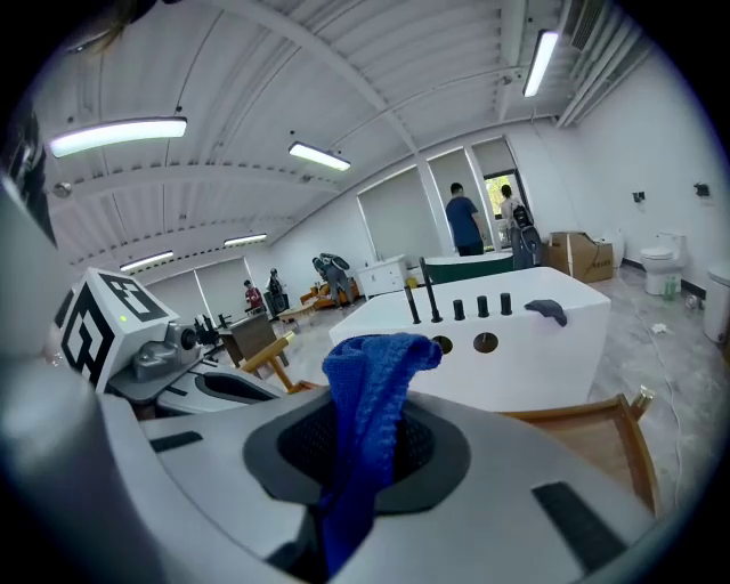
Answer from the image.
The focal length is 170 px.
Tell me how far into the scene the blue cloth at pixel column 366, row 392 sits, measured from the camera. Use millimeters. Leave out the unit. 75
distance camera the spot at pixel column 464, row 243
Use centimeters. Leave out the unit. 243.2
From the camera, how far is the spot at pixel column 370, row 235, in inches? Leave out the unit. 154.8
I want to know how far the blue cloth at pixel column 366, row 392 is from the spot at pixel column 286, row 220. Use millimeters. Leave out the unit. 5358
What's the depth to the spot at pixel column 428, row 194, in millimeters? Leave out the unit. 3031
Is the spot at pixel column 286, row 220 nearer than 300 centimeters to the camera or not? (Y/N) N.
